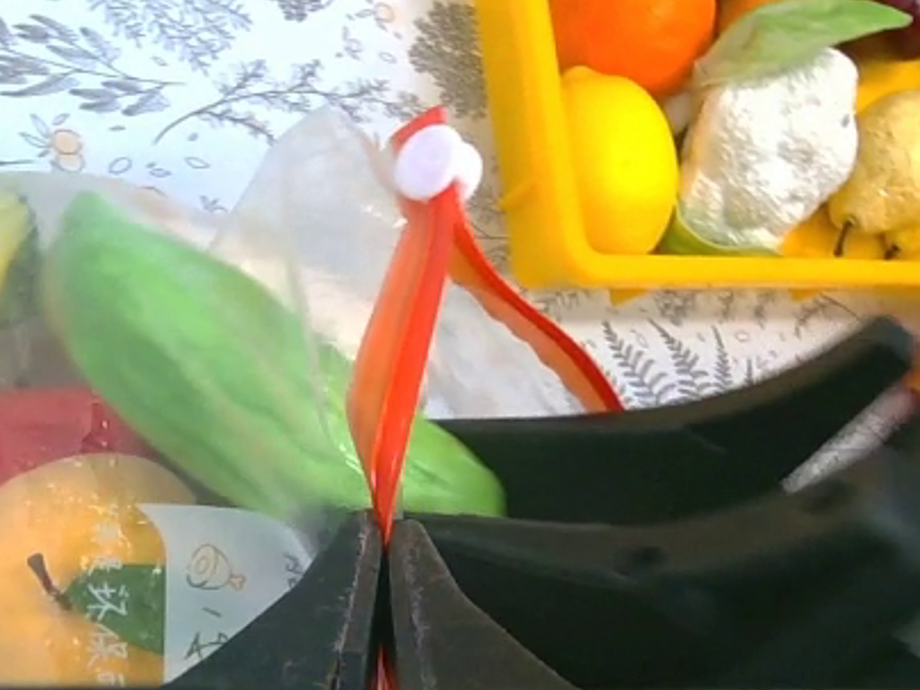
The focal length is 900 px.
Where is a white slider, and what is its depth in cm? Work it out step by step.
Pixel: (438, 160)
Endpoints: (395, 163), (481, 163)
Apparent span = 481 − 395 = 86 px
Physical span ≈ 1.7 cm
Distance from the camera = focal length × physical span ÷ apparent span = 900 × 1.7 ÷ 86 = 17.8 cm
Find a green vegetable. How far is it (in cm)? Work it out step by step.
Pixel: (782, 35)
Endpoints: (785, 1), (806, 59)
Apparent span = √((806 − 785)² + (59 − 1)²) = 62 px
Physical span ≈ 2.5 cm
Distance from the camera = focal length × physical span ÷ apparent span = 900 × 2.5 ÷ 62 = 36.3 cm
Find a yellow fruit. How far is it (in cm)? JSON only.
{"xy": [625, 155], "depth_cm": 37.7}
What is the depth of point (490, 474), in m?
0.222
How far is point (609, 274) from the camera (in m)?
0.364
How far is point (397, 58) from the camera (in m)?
0.411
